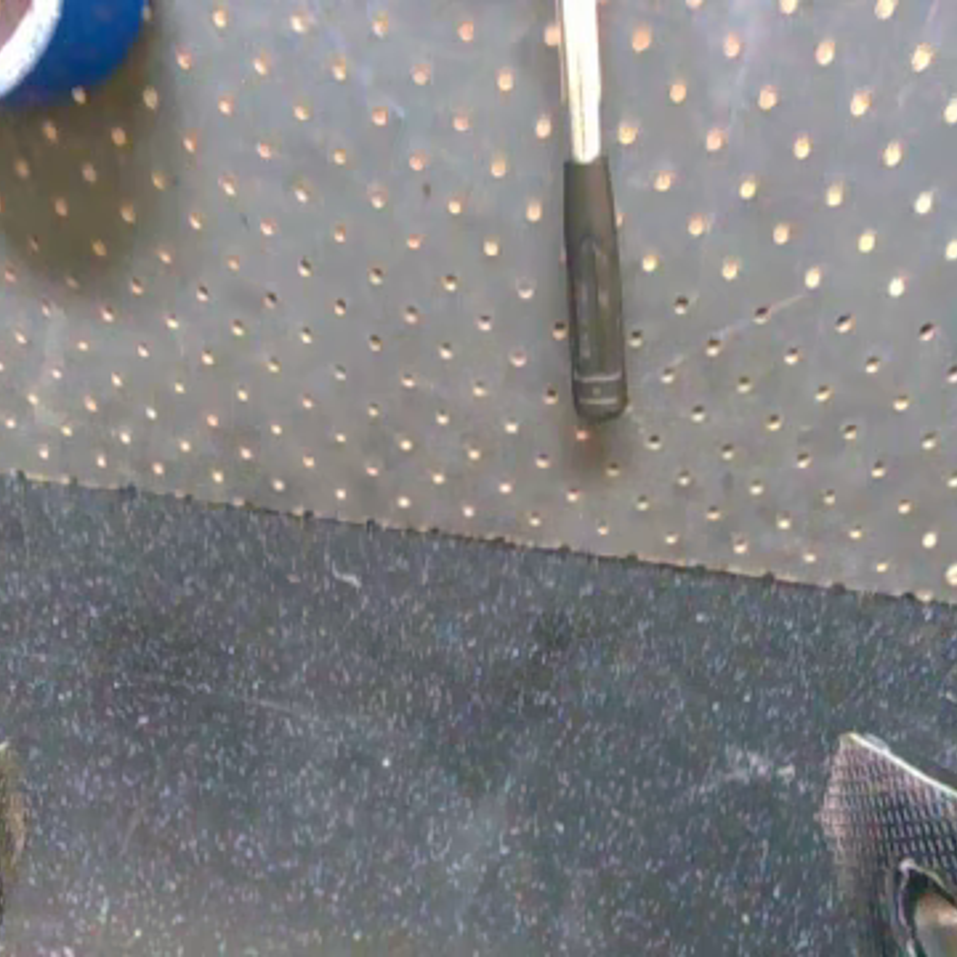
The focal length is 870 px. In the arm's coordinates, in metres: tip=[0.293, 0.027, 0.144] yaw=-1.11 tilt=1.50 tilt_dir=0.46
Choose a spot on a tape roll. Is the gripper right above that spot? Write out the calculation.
Tape roll: at (43, 49)
Where the gripper would land: below the picture
Offset right in the picture ≈ -0.127 m
Offset up in the picture ≈ 0.208 m
Picture right, in the arm's axes = (cos(yaw), sin(yaw)) = (cos(-1.11), sin(-1.11)) = (0.445, -0.896)
Picture up, in the arm's axes = (-sin(yaw), cos(yaw)) = (0.896, 0.445)
Move = offset right · picture right + offset up · picture up = -0.127 · (0.445, -0.896) + 0.208 · (0.896, 0.445) = (0.130, 0.206) m
Goal = tip + move = (0.293, 0.027) + (0.130, 0.206) = (0.423, 0.233) m
Distance to move = √(0.130² + 0.206²) = 0.244 m
Lined up (within 0.02 m)? 0.244 ≥ 0.02, so no
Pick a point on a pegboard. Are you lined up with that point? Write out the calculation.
Pegboard: at (184, 283)
Where the gripper would land: below the picture
Offset right in the picture ≈ -0.106 m
Offset up in the picture ≈ 0.236 m
Picture right, in the arm's axes = (cos(yaw), sin(yaw)) = (cos(-1.11), sin(-1.11)) = (0.445, -0.896)
Picture up, in the arm's axes = (-sin(yaw), cos(yaw)) = (0.896, 0.445)
Move = offset right · picture right + offset up · picture up = -0.106 · (0.445, -0.896) + 0.236 · (0.896, 0.445) = (0.164, 0.200) m
Goal = tip + move = (0.293, 0.027) + (0.164, 0.200) = (0.457, 0.227) m
Distance to move = √(0.164² + 0.200²) = 0.259 m
Lined up (within 0.02 m)? 0.259 ≥ 0.02, so no
